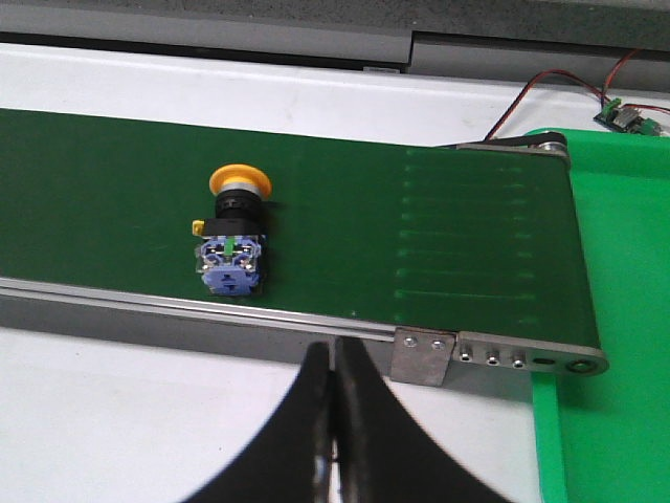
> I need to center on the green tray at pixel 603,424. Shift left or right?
Pretty sure it's right.
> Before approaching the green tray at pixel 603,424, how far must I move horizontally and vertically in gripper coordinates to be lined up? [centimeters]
Go 16.0 cm to the right and 14.4 cm down.
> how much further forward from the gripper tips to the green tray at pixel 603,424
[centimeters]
Roughly 15.9 cm.
